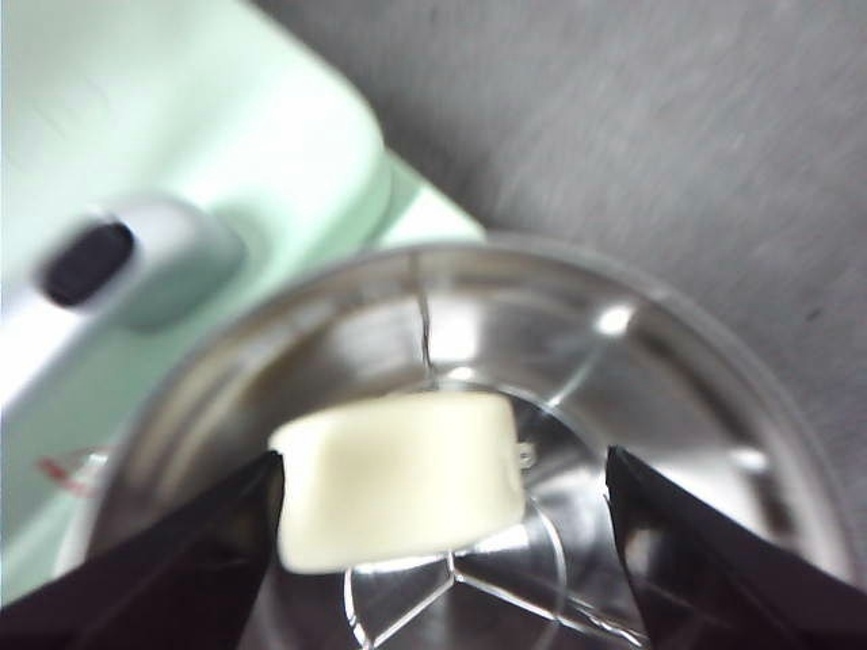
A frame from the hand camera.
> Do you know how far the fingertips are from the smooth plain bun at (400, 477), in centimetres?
1.4 centimeters.
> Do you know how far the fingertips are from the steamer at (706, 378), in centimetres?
5.6 centimeters.
